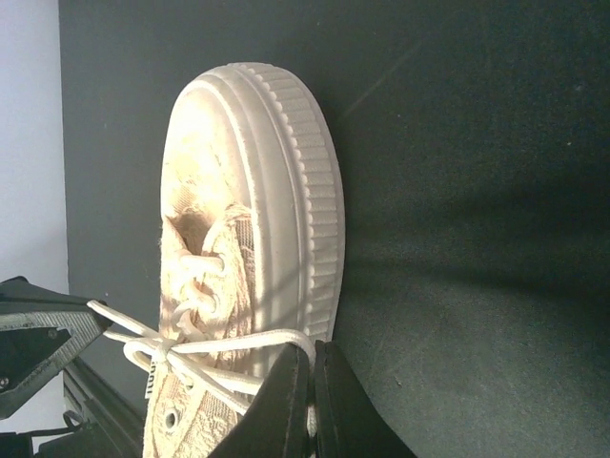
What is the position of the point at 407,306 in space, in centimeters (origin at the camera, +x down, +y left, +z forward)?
(2.8, -3.9, 13.5)

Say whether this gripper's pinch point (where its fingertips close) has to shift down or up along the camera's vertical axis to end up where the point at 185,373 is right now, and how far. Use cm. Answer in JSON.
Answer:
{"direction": "down", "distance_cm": 2.0}

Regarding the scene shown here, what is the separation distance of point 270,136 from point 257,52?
0.090m

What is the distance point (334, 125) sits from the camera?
160 mm

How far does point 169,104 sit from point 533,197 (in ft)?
0.871

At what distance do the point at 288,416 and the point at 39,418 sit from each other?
809 millimetres

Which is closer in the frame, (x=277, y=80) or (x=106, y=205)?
(x=277, y=80)

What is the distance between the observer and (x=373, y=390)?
0.148 meters

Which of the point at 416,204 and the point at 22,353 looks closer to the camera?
the point at 416,204

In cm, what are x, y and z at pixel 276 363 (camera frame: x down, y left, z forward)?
(2.8, 0.5, 7.7)

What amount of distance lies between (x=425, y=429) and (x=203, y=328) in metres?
0.090

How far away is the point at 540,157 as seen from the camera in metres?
0.102

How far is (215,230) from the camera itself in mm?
140

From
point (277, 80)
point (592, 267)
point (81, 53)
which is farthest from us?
point (81, 53)

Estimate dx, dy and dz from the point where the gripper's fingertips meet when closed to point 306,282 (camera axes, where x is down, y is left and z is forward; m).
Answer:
(-0.013, 0.001, 0.050)

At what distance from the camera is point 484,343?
0.115 m

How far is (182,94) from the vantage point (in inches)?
6.21

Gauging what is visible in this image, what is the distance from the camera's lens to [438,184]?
0.410 ft

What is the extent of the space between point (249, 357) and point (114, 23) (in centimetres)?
41.7

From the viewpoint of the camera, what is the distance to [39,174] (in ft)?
2.221

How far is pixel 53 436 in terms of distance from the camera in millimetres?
420

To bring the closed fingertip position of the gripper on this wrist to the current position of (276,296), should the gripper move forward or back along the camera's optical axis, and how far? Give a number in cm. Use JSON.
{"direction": "forward", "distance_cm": 4.2}

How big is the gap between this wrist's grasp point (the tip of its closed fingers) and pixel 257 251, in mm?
49

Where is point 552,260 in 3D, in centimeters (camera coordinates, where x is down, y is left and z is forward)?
(0.8, -6.9, 10.1)

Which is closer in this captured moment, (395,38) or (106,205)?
(395,38)

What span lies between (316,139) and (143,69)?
0.856 feet

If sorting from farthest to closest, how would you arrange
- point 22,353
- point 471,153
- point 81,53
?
point 81,53, point 22,353, point 471,153
